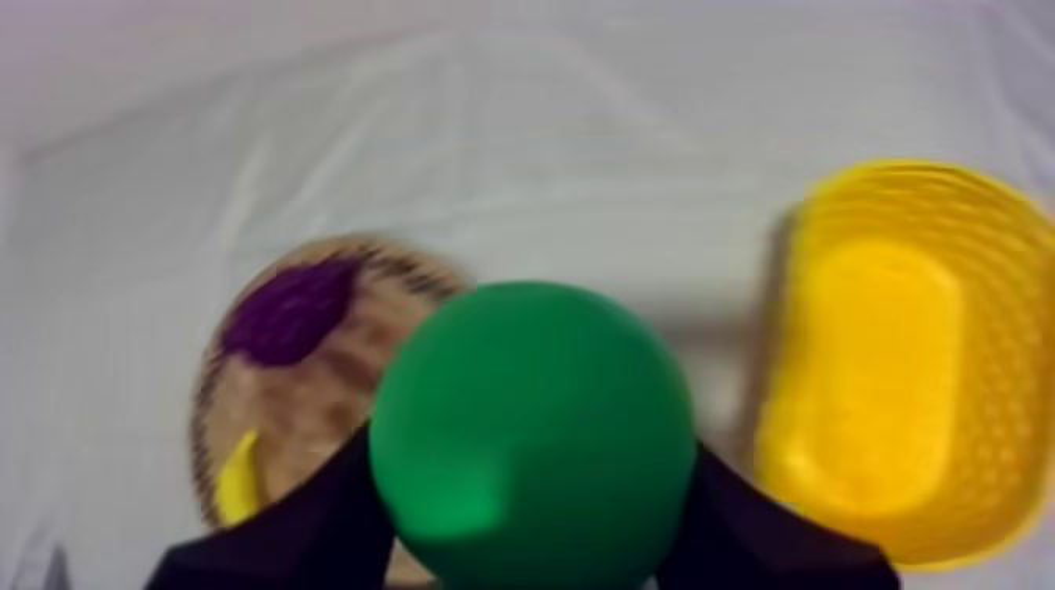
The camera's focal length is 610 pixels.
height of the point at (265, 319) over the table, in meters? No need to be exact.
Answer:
0.05 m
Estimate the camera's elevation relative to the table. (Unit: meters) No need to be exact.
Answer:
0.41 m
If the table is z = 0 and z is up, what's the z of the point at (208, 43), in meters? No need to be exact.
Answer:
0.05 m
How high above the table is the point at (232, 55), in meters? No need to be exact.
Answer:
0.02 m
